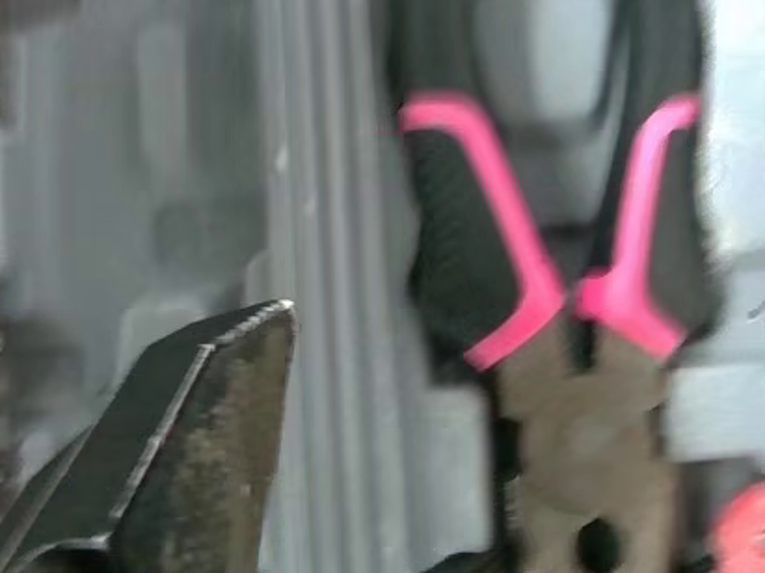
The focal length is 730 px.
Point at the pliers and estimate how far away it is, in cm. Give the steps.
Position in the image: (572, 371)
Edge pixels: (411, 279), (707, 267)
Size in the image = √((707 − 411)² + (279 − 267)²) = 296 px
Real size ≈ 4.9 cm
Depth = focal length × real size / size in the image = 730 × 4.9 / 296 = 12.1 cm
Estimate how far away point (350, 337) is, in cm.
12.4
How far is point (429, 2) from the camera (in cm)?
12.4
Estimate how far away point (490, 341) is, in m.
0.12
